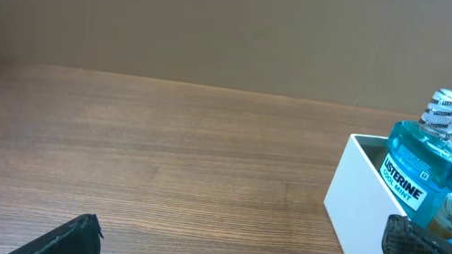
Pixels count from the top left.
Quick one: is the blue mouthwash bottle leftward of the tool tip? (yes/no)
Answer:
no
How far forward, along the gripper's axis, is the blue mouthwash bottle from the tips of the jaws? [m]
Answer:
0.138 metres along the approach axis.
